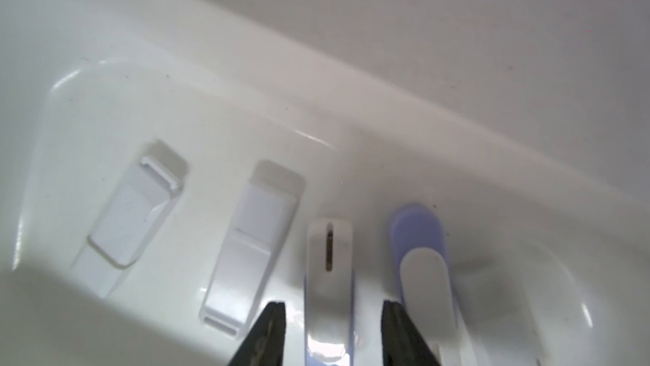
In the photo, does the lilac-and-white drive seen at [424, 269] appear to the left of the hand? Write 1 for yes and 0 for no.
0
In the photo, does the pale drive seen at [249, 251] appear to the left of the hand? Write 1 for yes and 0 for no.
1
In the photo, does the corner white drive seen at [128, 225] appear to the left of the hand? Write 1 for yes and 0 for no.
1
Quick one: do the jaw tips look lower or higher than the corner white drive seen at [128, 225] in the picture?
In the picture, the jaw tips appear lower than the corner white drive seen at [128, 225].
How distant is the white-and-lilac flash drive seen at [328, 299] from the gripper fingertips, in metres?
Roughly 0.007 m.
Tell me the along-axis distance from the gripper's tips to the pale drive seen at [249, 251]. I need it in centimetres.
1.9 cm ahead.
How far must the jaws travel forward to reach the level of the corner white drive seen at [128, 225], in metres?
0.024 m or so.
